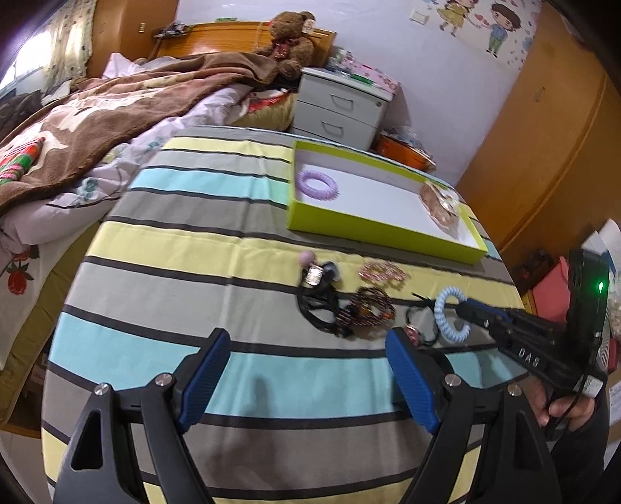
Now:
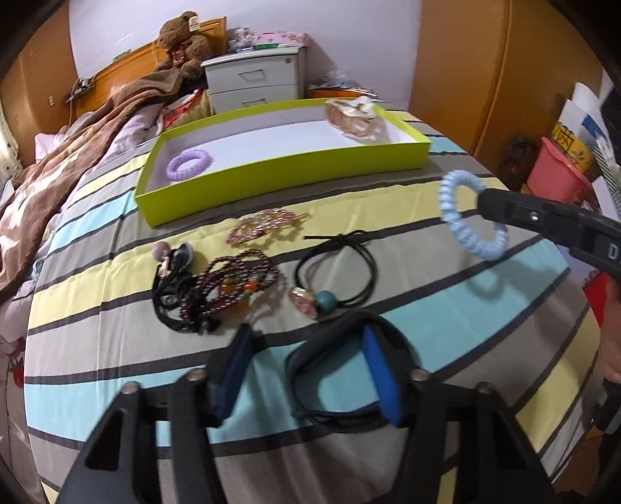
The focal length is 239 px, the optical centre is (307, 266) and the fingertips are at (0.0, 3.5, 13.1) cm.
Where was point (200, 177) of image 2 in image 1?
[347, 214]
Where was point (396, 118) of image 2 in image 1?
[466, 216]
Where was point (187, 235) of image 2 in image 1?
[325, 253]
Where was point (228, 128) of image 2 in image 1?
[347, 165]
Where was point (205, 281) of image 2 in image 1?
[359, 302]
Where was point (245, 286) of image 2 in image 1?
[384, 314]
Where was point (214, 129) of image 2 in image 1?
[337, 160]
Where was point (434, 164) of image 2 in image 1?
[480, 264]
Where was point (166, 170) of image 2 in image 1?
[298, 180]
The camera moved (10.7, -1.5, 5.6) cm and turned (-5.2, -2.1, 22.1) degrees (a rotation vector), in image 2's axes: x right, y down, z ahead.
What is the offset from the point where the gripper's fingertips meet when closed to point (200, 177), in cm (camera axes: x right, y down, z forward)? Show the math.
In image 1: (347, 214)
Lens distortion: too large to triangulate
Depth by eye: about 15.2 cm
Right of the camera: about -7.7 cm
Down from the camera: about -6.5 cm
Offset = (right, down, depth) - fingertips = (-7.7, -6.5, 15.2) - (0.0, 3.5, 13.1) = (-7.7, -10.0, 2.1) cm
If I closed now, would that point be between the fingertips? no
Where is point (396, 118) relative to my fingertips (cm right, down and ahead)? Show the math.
In image 1: (466, 216)
Lens distortion: too large to triangulate
Depth by eye: about 22.8 cm
Right of the camera: about 10.5 cm
Down from the camera: about -17.5 cm
Offset = (right, down, depth) - fingertips = (10.5, -17.5, 22.8) - (0.0, 3.5, 13.1) = (10.5, -21.0, 9.7) cm
If I closed now, would that point be between the fingertips? no
